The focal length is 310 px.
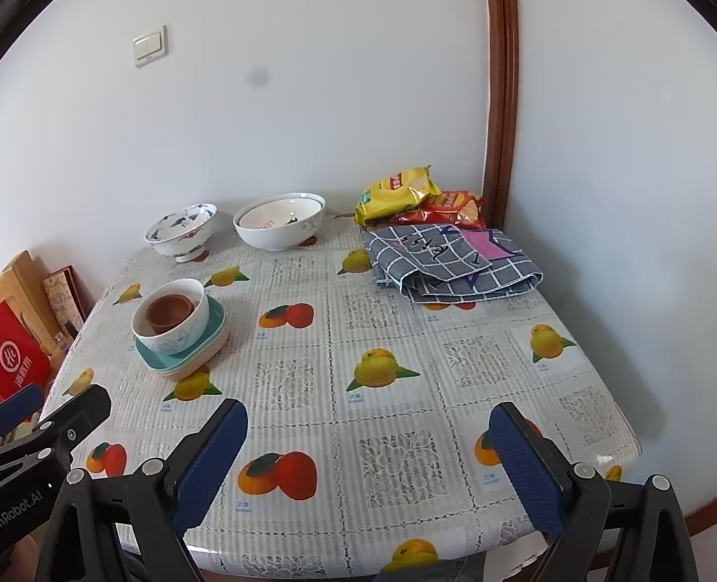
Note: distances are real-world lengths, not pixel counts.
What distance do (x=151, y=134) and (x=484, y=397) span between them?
855 mm

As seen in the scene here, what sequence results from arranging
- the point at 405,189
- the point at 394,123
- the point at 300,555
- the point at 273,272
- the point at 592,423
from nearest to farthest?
1. the point at 300,555
2. the point at 592,423
3. the point at 273,272
4. the point at 405,189
5. the point at 394,123

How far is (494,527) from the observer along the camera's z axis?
0.669 feet

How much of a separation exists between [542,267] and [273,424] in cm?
62.9

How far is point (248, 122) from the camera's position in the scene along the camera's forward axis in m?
0.603

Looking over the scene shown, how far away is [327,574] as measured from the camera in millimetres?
191

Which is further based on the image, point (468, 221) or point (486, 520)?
point (468, 221)

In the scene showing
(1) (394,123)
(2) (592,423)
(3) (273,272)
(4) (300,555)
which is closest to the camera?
(4) (300,555)

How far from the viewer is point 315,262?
1.834 ft

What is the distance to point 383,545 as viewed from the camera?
8.02 inches

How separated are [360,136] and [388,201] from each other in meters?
0.194

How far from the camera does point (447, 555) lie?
19.7 centimetres

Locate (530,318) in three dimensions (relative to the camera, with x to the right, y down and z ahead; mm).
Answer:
(258, 37, 418)

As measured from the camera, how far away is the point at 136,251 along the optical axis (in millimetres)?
712

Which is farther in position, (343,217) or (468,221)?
(343,217)

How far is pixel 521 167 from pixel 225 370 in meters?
0.734

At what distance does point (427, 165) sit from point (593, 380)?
0.602 metres

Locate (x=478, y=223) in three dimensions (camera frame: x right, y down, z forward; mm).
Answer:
(229, -133, 564)

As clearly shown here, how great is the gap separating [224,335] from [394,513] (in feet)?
1.005

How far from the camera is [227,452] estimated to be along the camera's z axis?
88mm

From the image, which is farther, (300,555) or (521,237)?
(521,237)

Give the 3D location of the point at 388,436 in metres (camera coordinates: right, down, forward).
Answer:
(0.031, 0.149, 0.294)

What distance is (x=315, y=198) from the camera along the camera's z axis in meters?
0.665
